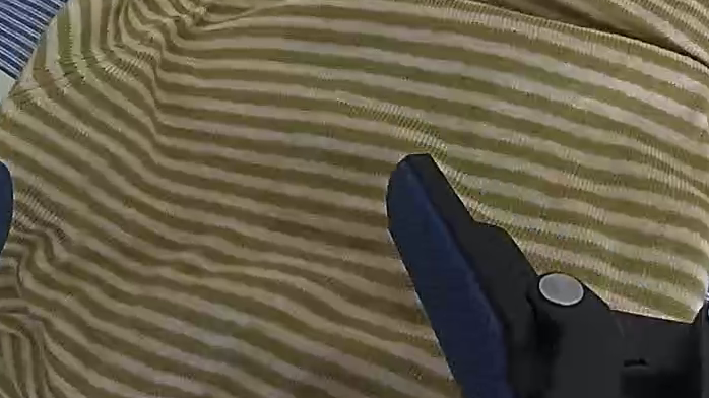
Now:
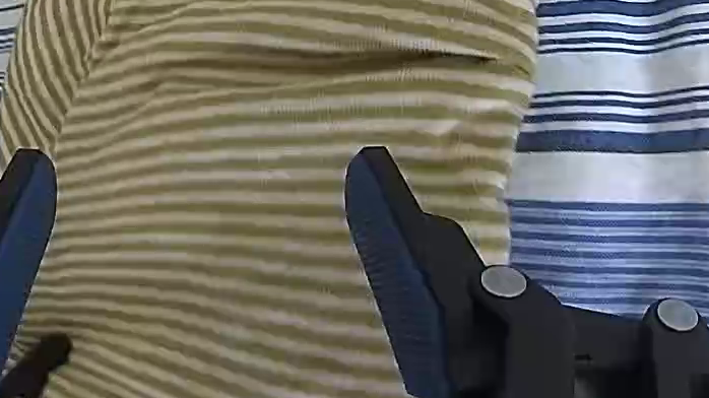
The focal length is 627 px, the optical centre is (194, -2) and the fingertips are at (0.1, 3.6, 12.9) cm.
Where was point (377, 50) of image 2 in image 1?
[643, 41]
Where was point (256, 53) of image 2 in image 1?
out of view
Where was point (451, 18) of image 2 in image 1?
out of view
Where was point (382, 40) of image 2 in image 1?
[659, 29]
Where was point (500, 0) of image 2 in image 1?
out of view
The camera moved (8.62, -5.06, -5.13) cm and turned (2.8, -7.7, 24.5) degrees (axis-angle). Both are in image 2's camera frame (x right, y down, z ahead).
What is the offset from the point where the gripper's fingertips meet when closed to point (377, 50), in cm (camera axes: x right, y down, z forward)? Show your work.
In image 1: (643, 41)
Lens distortion: too large to triangulate
Depth by eye: about 19.5 cm
Right of the camera: about 5.9 cm
Down from the camera: about 1.7 cm
Offset = (right, down, depth) - fingertips = (5.9, 1.7, 19.5) - (0.1, 3.6, 12.9) = (5.8, -1.9, 6.6) cm
Would closing now pinch that exact spot? no
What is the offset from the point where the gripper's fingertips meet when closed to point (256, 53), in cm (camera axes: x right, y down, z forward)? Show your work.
In image 1: out of view, so can't triangulate
Depth by eye: about 23.0 cm
Right of the camera = (x - centre x) * depth / focal length = (256 - 194) * 23.0 / 627 = 2.3 cm
Down from the camera = (y - centre y) * depth / focal length = (53 - (-2)) * 23.0 / 627 = 2.0 cm
Offset = (right, down, depth) - fingertips = (2.3, 2.0, 23.0) - (0.1, 3.6, 12.9) = (2.2, -1.6, 10.1) cm
Would closing now pinch that exact spot? no
